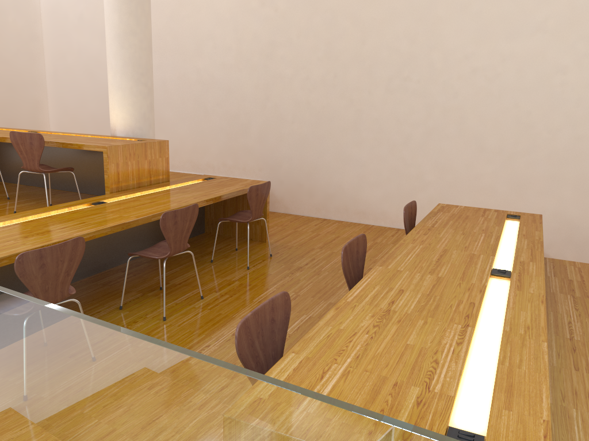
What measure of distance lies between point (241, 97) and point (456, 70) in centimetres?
255

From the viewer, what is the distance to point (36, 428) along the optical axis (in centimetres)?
167

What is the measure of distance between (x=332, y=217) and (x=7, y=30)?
5.14 meters

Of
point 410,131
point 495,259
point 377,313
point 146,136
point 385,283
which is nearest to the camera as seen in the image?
point 377,313

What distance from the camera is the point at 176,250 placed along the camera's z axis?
10.8 feet

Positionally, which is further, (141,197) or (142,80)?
(142,80)

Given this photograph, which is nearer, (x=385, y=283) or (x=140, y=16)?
(x=385, y=283)

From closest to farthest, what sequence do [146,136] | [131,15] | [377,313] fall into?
[377,313] < [131,15] < [146,136]

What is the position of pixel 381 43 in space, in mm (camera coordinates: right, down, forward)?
(930, -1893, 5442)

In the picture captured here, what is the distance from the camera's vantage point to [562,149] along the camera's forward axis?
16.1ft

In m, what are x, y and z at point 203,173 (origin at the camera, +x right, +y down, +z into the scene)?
(-1.20, -0.62, 6.74)

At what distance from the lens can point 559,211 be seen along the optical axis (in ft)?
16.5

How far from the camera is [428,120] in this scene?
5.39 meters

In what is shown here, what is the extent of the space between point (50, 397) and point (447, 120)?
4686mm

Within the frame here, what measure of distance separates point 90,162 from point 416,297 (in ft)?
13.2

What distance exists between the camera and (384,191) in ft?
18.9

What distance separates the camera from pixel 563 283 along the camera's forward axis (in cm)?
326

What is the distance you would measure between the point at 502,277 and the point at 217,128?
4.75 m

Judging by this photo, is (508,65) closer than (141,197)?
No

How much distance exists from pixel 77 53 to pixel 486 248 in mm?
6558

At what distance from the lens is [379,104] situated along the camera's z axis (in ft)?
18.3

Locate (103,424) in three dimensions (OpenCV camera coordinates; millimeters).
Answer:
(-555, 592, 1480)

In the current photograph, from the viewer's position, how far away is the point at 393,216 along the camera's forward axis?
5.76m
